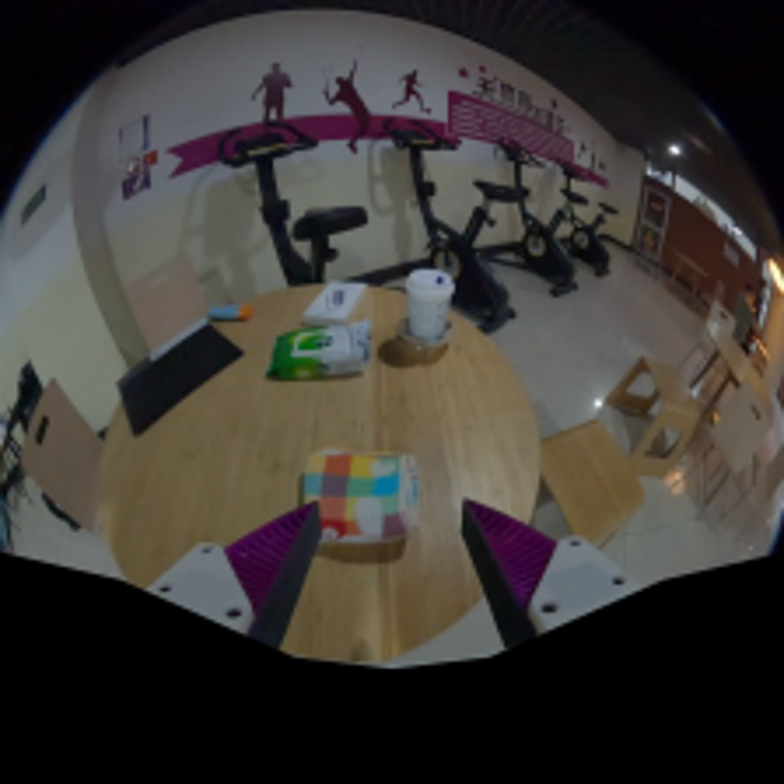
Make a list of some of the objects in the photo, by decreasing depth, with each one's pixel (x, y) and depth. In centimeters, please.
1. black exercise bike: [582, 243], 324.3 cm
2. black exercise bike: [537, 246], 269.9 cm
3. black exercise bike: [477, 292], 202.1 cm
4. black exercise bike: [316, 229], 99.5 cm
5. wooden stool: [589, 477], 76.9 cm
6. white box: [337, 302], 72.5 cm
7. orange and blue tube: [239, 313], 72.4 cm
8. green wet wipes pack: [316, 351], 56.6 cm
9. white paper cup: [428, 295], 53.0 cm
10. colorful checkered tissue pack: [362, 495], 34.7 cm

